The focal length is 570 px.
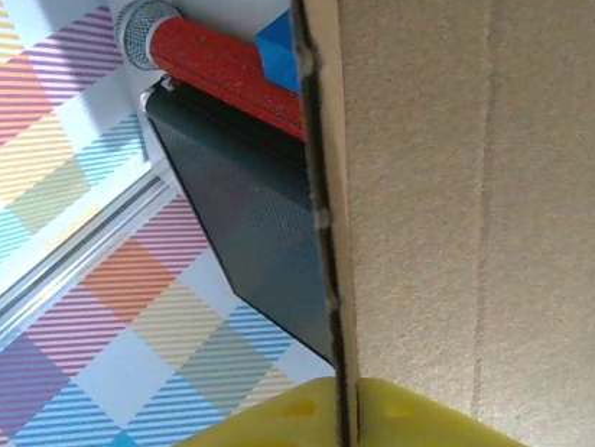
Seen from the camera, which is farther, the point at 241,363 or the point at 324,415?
the point at 241,363

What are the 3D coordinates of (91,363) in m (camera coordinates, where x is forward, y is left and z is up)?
(0.731, 0.254, -0.173)

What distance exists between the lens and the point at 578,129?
98mm

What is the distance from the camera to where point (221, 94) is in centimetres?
36.8

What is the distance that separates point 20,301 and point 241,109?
502 mm

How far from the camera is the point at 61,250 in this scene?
75.2 cm

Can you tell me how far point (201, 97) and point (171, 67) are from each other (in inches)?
1.10

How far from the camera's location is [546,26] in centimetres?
8.7

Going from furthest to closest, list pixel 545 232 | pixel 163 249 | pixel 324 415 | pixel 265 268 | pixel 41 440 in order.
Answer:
pixel 163 249 → pixel 41 440 → pixel 265 268 → pixel 545 232 → pixel 324 415

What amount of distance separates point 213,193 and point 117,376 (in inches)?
15.37

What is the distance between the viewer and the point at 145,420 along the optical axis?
713 millimetres

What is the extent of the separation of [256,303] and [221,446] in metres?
0.533

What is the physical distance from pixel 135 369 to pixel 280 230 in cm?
42.4

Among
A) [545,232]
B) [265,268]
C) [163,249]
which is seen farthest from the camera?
[163,249]

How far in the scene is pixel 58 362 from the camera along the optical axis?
72.8 cm

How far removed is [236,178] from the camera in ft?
1.259

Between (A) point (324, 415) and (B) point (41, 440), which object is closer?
(A) point (324, 415)

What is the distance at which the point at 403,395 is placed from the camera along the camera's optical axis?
8.3 centimetres

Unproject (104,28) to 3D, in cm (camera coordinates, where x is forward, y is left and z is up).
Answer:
(52.5, 17.7, 18.0)

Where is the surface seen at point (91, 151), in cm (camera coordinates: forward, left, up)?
(65.6, 23.2, 8.3)

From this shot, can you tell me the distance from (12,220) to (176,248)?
8.73 inches

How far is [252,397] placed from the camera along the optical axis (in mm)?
734

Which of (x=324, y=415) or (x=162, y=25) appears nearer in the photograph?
(x=324, y=415)
